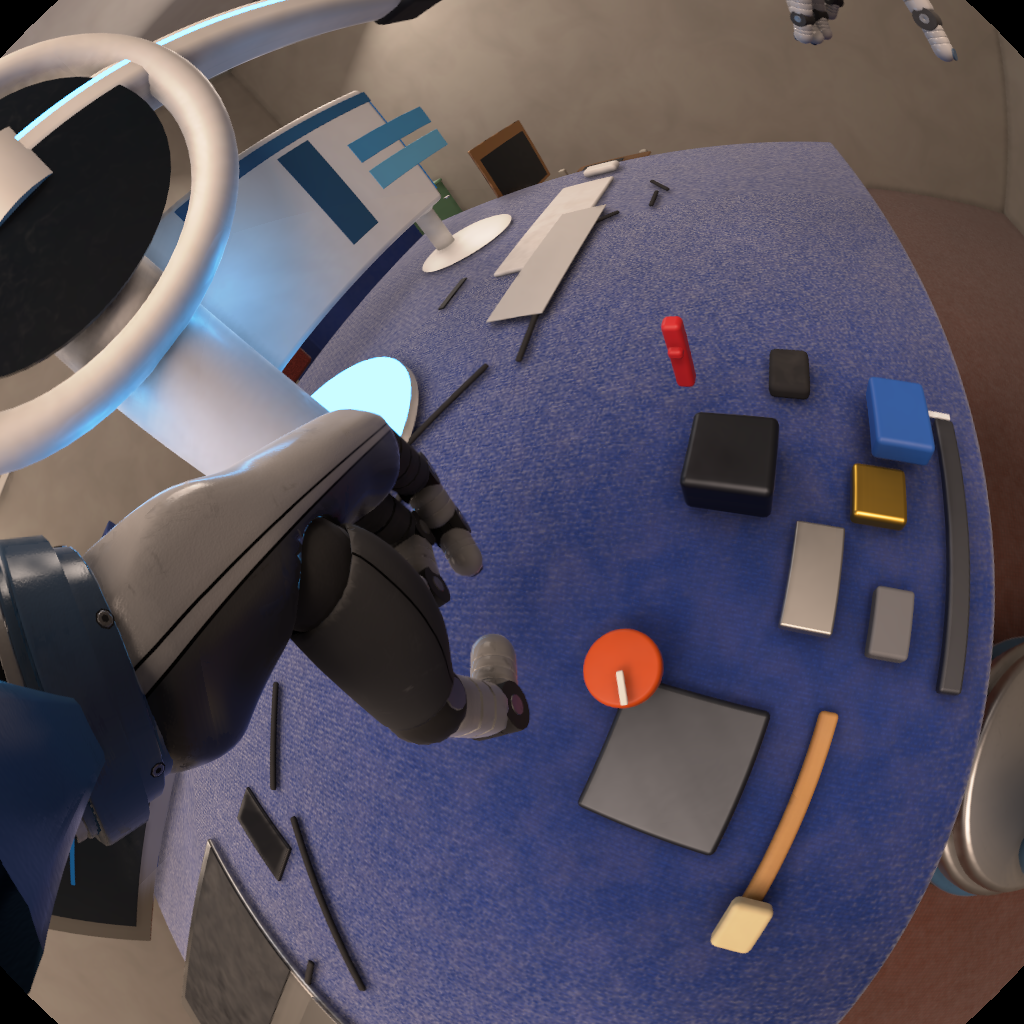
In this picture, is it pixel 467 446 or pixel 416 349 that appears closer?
pixel 467 446

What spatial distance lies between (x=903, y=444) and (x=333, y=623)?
0.43 meters

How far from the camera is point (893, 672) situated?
0.22 meters

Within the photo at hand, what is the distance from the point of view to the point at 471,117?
2.11 m

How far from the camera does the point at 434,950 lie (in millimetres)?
255

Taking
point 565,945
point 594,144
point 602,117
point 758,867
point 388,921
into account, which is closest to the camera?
point 758,867

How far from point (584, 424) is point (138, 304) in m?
0.70

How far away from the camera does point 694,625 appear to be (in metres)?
0.33

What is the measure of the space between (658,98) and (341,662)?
322.7cm

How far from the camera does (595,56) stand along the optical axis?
4.636ft

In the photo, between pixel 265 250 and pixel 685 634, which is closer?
pixel 685 634

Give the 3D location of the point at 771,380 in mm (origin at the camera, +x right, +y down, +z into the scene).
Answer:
(289, -146, 380)

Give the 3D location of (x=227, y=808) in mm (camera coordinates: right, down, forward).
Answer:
(-520, 542, 486)

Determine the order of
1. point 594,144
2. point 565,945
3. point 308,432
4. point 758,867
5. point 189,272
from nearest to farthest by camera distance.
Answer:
point 308,432, point 758,867, point 565,945, point 189,272, point 594,144

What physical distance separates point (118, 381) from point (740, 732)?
0.83 meters

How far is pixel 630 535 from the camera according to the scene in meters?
0.41

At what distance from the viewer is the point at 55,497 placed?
5.534 feet

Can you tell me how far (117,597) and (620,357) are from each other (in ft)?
1.92

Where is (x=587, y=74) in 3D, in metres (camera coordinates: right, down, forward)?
(0.493, -2.857, 1.562)

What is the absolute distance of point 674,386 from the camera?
46.9 centimetres

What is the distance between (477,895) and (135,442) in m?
3.58

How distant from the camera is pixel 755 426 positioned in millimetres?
337

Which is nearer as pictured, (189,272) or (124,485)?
(189,272)
